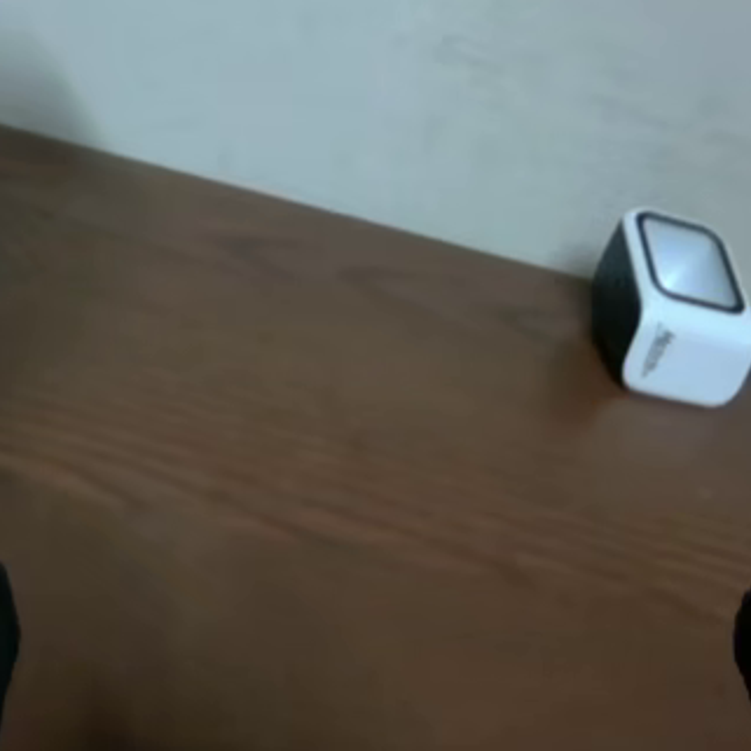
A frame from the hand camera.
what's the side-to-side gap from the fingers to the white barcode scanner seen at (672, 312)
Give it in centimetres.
Roughly 18.8 cm to the right for the white barcode scanner seen at (672, 312).
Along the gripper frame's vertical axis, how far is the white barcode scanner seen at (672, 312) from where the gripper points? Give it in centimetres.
In the tool frame, the vertical correction needed to align with the white barcode scanner seen at (672, 312) is 12.3 cm down.
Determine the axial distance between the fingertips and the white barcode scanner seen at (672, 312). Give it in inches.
The white barcode scanner seen at (672, 312) is 14.2 in ahead.
